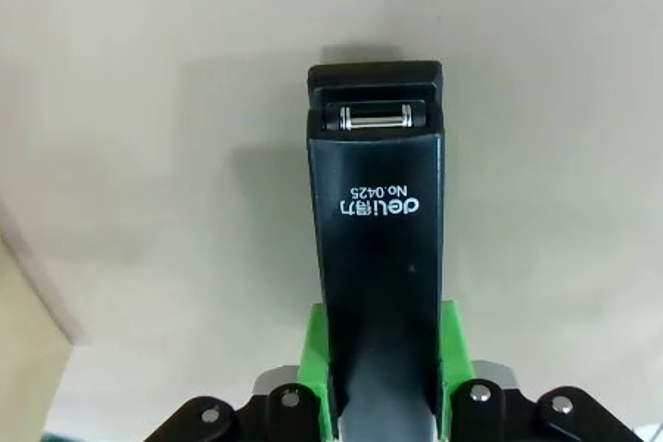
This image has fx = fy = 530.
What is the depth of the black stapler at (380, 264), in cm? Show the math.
Actual span ~ 2.7 cm
Edges: (319, 264), (441, 264)
Span in the image = 441 - 319 = 122 px
Distance = focal length * actual span / span in the image = 530 * 2.7 / 122 = 11.7 cm
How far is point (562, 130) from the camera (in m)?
0.150
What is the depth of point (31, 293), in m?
0.198
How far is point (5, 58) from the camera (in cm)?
13.2
